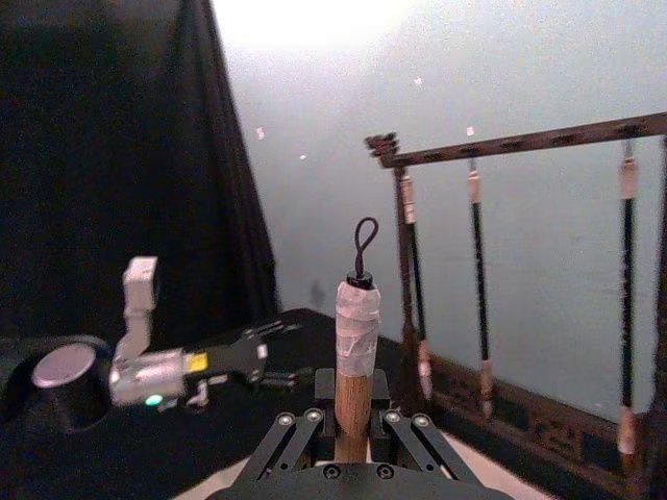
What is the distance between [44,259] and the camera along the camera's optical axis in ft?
2.843

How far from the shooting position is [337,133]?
779mm

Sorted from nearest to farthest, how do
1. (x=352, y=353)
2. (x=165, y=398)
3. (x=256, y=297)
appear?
(x=352, y=353) → (x=165, y=398) → (x=256, y=297)

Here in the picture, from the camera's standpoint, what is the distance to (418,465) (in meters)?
0.114

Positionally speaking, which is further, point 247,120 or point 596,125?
point 247,120

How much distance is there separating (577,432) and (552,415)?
2.3 cm

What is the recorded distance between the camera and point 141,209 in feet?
3.226

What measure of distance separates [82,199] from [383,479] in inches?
39.43

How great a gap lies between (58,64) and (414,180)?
0.802 m

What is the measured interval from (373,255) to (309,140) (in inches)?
11.24

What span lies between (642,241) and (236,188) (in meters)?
0.904

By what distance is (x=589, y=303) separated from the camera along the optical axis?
0.473 m

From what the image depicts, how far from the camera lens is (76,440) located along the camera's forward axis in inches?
23.90

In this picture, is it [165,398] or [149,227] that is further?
[149,227]

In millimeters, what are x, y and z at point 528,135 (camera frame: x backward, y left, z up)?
(-322, -156, 91)

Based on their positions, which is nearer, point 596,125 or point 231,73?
point 596,125

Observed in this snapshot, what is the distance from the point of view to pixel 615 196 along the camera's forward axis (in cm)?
42.5

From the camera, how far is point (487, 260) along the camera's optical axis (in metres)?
0.576

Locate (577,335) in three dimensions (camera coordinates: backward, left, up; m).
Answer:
(-0.494, -0.300, -0.104)

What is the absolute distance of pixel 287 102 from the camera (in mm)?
894

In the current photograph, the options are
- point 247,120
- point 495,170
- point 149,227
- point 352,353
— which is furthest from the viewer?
point 247,120

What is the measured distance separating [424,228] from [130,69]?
0.792 metres

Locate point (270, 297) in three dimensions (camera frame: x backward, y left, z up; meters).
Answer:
(-1.169, 0.172, -0.134)
